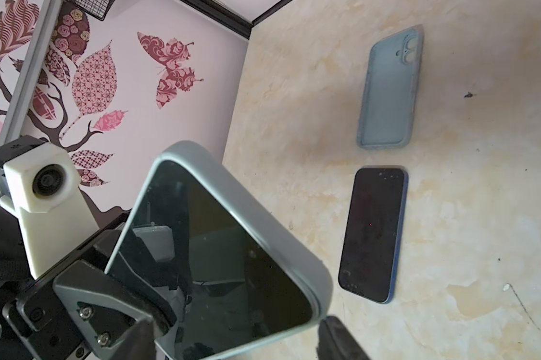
Input: quick one: does the empty grey-blue case at (x=388, y=91) move right or left to get to the grey phone case at (x=267, y=231)?
Output: Left.
Input: quick one: in the image, would the empty grey-blue case at (x=388, y=91) go down or up to get to the grey phone case at (x=267, y=231)?
Output: Down.
Input: depth check: moving the grey phone case at (x=267, y=231) to the empty grey-blue case at (x=388, y=91), does it go closer to the camera or farther from it?
Output: Farther.
